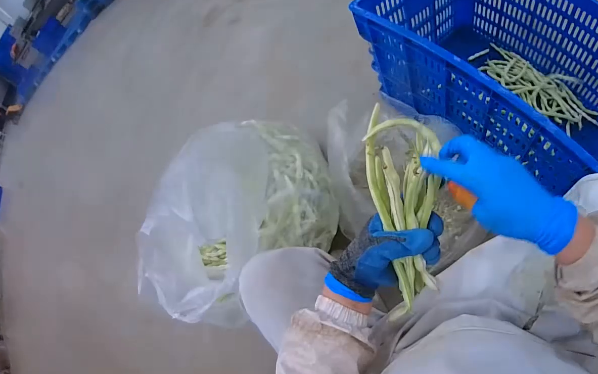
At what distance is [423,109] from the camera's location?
0.80 meters

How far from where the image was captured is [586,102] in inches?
26.35

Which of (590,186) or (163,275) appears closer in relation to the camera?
(590,186)

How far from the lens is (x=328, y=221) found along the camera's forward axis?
0.73 m

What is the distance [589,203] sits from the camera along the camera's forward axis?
0.29 metres

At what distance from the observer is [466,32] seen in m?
0.95

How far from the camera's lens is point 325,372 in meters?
0.30

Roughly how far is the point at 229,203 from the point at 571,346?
0.54 m

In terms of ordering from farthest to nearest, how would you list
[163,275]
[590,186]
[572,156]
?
[163,275] > [572,156] > [590,186]

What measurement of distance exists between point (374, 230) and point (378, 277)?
56 mm

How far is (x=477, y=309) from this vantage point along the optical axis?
0.39 meters

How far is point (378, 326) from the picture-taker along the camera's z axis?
1.395 feet

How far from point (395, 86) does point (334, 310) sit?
0.70 m

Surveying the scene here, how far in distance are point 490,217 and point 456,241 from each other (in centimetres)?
50.6

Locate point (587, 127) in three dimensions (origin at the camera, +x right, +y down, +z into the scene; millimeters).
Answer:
(914, -232, 680)

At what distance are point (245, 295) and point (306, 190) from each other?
1.000ft

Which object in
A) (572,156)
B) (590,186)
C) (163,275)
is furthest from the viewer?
(163,275)

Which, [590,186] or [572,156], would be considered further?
[572,156]

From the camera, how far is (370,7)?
659mm

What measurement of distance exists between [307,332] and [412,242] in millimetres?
160

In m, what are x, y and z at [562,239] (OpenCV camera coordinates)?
(0.230, 0.043, 0.201)

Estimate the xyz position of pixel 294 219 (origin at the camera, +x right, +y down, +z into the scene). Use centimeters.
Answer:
(-1.0, 7.2, 68.7)
